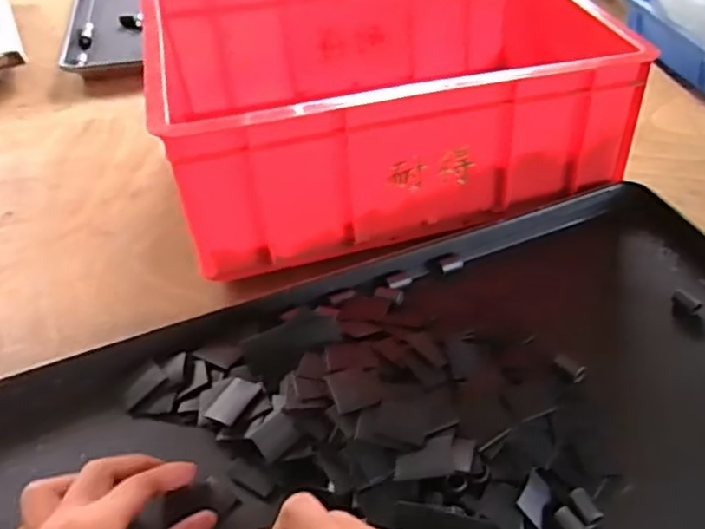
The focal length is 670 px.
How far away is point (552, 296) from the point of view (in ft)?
1.792

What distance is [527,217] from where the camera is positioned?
0.586m

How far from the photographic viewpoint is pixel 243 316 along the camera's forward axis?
1.744 ft

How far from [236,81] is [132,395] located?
0.385 metres

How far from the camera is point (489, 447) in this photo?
412 mm

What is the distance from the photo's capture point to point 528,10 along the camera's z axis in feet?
2.425

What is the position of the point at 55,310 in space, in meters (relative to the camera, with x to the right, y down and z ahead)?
(-0.233, 0.036, 0.586)

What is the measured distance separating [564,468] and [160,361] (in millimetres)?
289

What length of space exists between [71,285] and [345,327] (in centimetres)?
25.6

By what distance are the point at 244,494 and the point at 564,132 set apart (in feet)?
1.254

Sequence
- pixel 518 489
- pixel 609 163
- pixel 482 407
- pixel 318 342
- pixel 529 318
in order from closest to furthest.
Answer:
1. pixel 518 489
2. pixel 482 407
3. pixel 318 342
4. pixel 529 318
5. pixel 609 163

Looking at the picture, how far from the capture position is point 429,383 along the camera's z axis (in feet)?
1.457

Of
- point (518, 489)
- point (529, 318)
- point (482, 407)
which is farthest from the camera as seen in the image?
point (529, 318)

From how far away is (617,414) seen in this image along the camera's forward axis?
0.445 metres

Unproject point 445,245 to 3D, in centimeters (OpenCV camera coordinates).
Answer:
(8.0, -1.6, 56.7)

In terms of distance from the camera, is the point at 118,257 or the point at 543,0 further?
the point at 543,0

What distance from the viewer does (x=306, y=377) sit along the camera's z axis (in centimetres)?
45.2

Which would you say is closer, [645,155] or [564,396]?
[564,396]

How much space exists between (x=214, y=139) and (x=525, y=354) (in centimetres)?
26.8

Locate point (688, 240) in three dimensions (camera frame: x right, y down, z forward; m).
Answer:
(0.293, -0.020, 0.551)

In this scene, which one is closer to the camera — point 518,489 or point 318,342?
point 518,489

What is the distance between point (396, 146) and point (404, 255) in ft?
0.304

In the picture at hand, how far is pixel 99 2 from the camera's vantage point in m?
1.065
